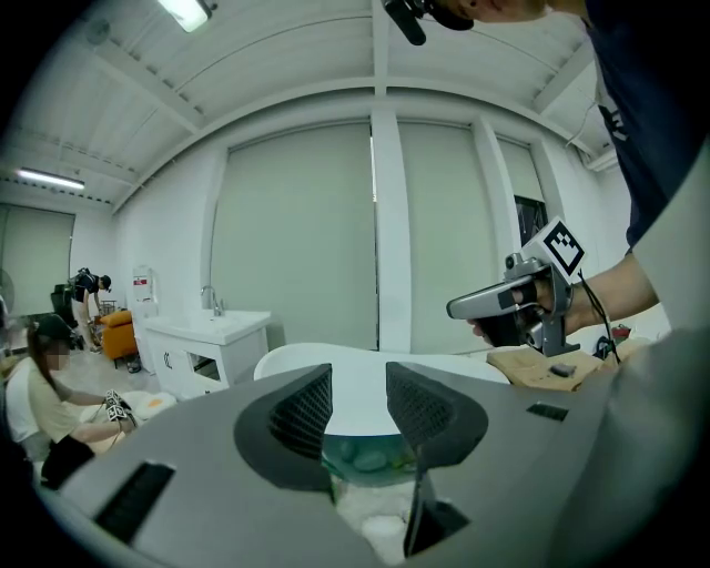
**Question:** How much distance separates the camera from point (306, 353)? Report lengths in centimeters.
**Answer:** 98 cm

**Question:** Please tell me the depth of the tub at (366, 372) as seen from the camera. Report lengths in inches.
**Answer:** 39 in

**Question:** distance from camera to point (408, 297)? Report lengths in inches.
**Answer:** 42 in

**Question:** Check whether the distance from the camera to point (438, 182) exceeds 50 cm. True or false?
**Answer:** true

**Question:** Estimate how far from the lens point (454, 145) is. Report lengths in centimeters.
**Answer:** 111 cm

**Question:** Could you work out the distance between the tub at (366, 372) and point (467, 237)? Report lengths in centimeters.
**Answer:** 124 cm

